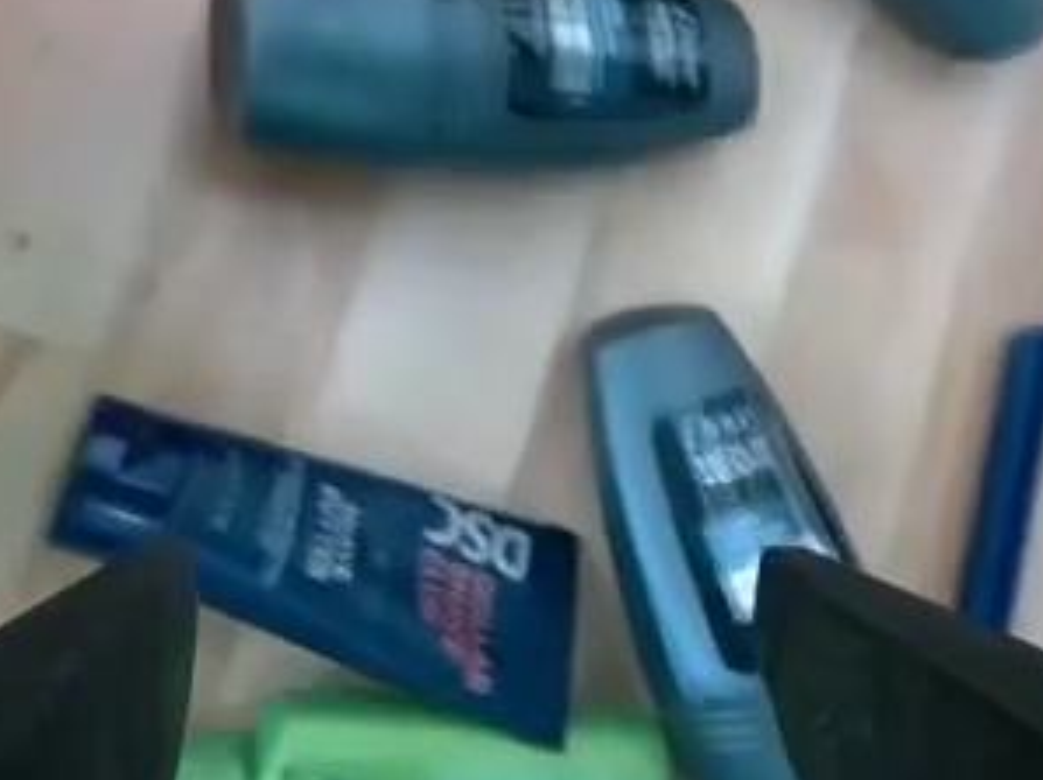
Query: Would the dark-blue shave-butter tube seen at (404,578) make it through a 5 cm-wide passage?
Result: Yes
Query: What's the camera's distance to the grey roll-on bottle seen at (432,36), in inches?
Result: It's about 7.3 in away.
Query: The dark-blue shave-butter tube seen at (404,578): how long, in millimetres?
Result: It measures roughly 101 mm.
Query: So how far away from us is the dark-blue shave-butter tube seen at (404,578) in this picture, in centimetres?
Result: It's roughly 21.0 cm from the lens.
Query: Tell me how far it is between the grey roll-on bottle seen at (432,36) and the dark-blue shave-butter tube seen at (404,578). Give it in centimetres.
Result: Around 9.6 cm, point to point.
